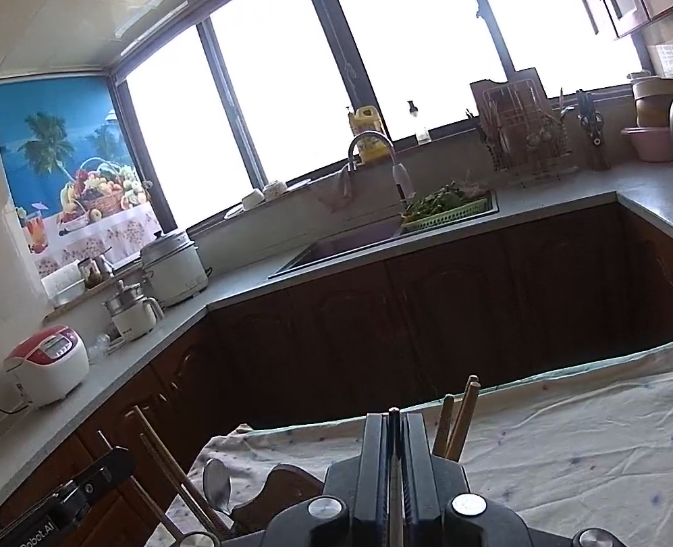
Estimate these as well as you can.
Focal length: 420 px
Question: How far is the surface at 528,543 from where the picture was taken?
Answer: In this image, the depth of the surface at 528,543 is roughly 0.05 m.

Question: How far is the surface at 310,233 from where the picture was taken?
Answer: In this image, the depth of the surface at 310,233 is roughly 1.89 m.

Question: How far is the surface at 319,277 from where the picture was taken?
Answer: In this image, the depth of the surface at 319,277 is roughly 1.32 m.

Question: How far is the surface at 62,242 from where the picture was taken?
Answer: In this image, the depth of the surface at 62,242 is roughly 1.66 m.

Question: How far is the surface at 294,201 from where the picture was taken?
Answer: In this image, the depth of the surface at 294,201 is roughly 1.88 m.

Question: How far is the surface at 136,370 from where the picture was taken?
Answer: In this image, the depth of the surface at 136,370 is roughly 1.16 m.

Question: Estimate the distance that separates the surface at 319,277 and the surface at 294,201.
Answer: The direct distance between the surface at 319,277 and the surface at 294,201 works out to 0.67 m.

